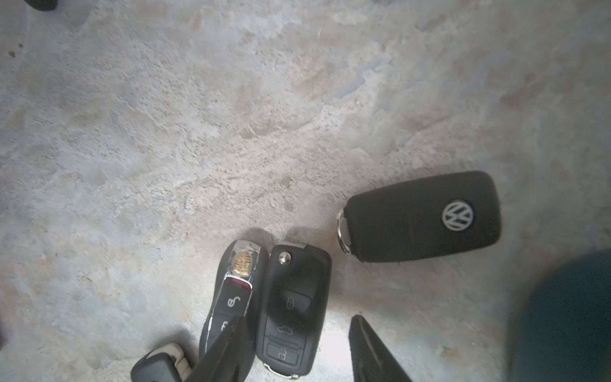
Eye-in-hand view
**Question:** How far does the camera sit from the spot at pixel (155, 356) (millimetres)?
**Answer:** The spot at pixel (155, 356) sits about 131 mm away.

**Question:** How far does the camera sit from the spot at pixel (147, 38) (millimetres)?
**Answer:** The spot at pixel (147, 38) sits about 142 mm away.

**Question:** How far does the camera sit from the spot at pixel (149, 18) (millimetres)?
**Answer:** The spot at pixel (149, 18) sits about 142 mm away.

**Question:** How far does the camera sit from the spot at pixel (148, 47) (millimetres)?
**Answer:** The spot at pixel (148, 47) sits about 143 mm away.

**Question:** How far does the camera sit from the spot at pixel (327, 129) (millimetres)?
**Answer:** The spot at pixel (327, 129) sits about 123 mm away.

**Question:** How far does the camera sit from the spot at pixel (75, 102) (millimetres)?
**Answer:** The spot at pixel (75, 102) sits about 155 mm away.

